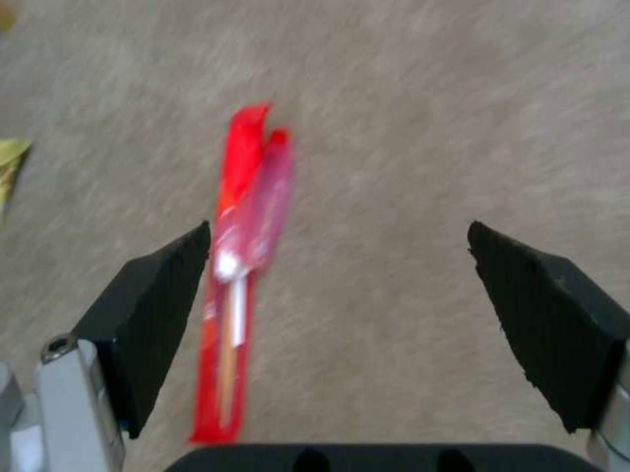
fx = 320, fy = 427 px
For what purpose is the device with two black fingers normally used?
Grasping and holding objects
Quick one: depth of the yellow scrap at 10,164 in millimeters? Say it as you would aloud.
three hundred seventy-four millimetres
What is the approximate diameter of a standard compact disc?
A standard compact disc is approximately 12 centimetres in diameter.
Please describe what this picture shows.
The picture shows a long, slender item in red and partly transparent packaging on a greyish-brown surface, with the two black fingers of a gripper on either side and part of a yellow object at the left edge.
How much distance lies between the spot at 609,429 and the yellow scrap at 10,164, point to point in millimeters? Say it as you would aloud.
five hundred thirty-four millimetres
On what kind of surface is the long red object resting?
The long red object is resting on a greyish-brown surface that resembles carpet.
Give me the range from the camera to the spot at 322,287. I need it in millimeters. Say it as you would aloud.
two hundred eighty-nine millimetres
Does the camera see the spot at 236,162 at a greater distance than the spot at 9,170? Reply YES or NO.
NO
